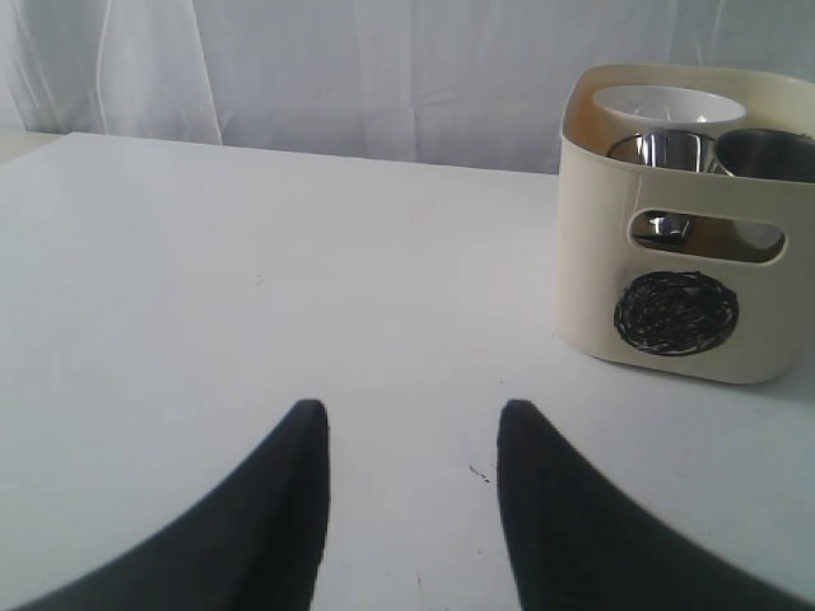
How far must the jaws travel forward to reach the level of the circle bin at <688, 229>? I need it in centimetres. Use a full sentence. Measured along the approach axis, the fingertips are short of the circle bin at <688, 229> by 36.1 centimetres.
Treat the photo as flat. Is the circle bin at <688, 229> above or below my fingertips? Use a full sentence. In the photo, the circle bin at <688, 229> is above the fingertips.
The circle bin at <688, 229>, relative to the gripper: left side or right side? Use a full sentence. In this image, the circle bin at <688, 229> sits on the gripper's right.
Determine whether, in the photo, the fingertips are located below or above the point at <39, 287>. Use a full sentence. In the photo, the fingertips are below the point at <39, 287>.
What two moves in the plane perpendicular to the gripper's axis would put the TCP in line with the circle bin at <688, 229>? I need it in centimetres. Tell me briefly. Move 21.3 centimetres right and 6.2 centimetres down.
